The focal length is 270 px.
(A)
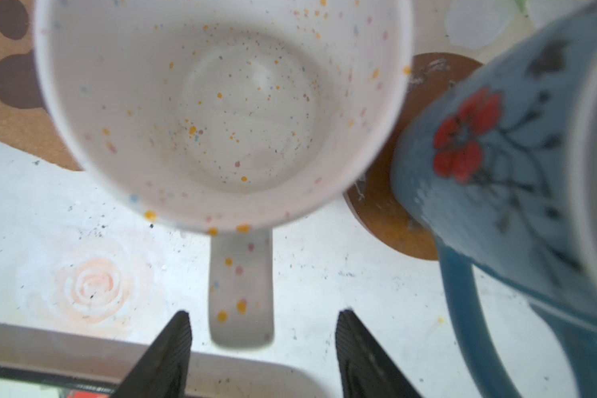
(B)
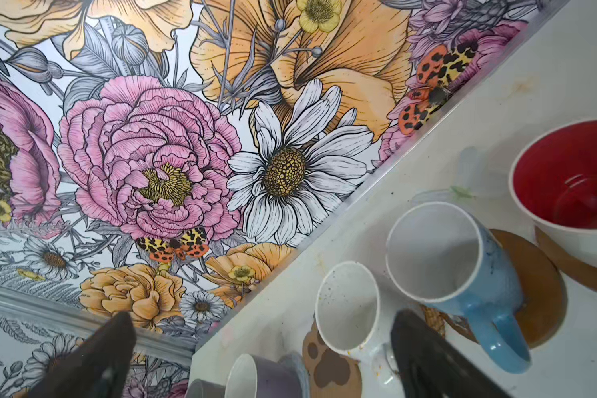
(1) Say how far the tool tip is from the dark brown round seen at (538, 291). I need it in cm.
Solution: roughly 28.9 cm
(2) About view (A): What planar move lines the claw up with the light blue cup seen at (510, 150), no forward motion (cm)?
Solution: 5.5 cm right and 6.5 cm up.
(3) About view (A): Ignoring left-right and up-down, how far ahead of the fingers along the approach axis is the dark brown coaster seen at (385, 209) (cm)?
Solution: 6.6 cm from the fingertips.
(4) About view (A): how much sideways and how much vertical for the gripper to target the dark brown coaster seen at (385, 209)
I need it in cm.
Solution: About 7.2 cm right and 0.1 cm up.
